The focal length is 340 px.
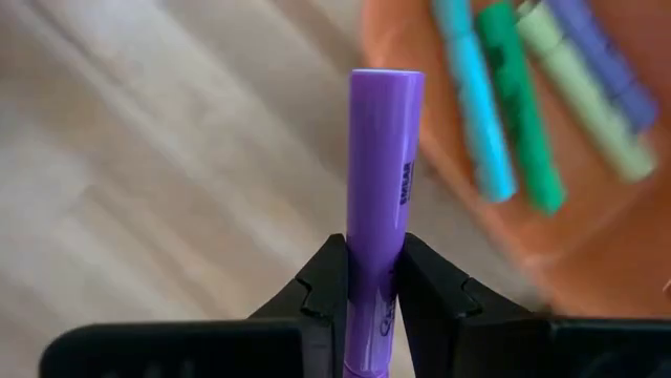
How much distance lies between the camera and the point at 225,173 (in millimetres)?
194

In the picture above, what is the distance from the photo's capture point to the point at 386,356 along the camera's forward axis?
0.103 m

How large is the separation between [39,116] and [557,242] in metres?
0.305

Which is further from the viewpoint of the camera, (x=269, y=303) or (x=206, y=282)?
(x=206, y=282)

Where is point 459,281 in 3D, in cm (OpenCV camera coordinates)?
(2.5, 2.0, 7.2)

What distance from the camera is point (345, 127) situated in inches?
7.78

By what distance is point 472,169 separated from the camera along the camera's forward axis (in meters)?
0.199

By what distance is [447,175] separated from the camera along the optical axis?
20.2 cm

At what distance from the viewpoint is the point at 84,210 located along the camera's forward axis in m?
0.190

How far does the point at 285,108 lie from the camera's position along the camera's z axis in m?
0.193

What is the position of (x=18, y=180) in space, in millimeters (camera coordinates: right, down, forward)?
(-177, -5, 184)

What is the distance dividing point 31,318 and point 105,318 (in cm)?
4.0

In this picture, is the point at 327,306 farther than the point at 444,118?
No

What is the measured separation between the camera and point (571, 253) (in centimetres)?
20.6

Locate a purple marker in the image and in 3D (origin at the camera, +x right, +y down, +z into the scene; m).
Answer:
(383, 158), at (0.010, -0.007, 0.079)

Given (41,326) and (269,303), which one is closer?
(269,303)

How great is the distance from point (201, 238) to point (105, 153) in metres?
0.070

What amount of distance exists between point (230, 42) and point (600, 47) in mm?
204
